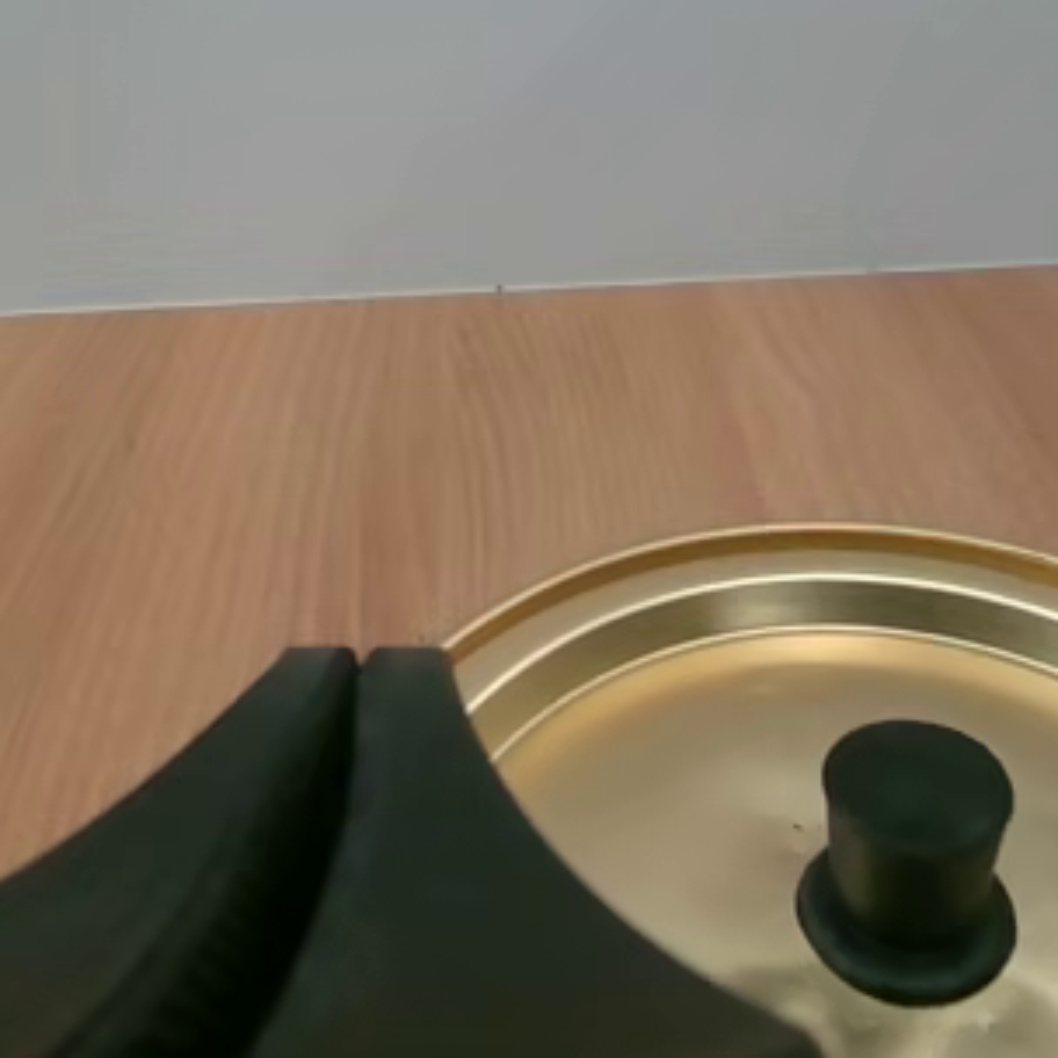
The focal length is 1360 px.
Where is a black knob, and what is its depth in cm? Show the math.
Pixel: (899, 906)
Opposite edges: (906, 722), (906, 1004)
Apparent span = 1004 - 722 = 282 px
True span ≈ 3.7 cm
Depth = focal length × true span / apparent span = 1360 × 3.7 / 282 = 17.8 cm
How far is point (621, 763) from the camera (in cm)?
21.9
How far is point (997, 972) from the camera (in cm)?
17.7
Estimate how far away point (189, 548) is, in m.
0.377
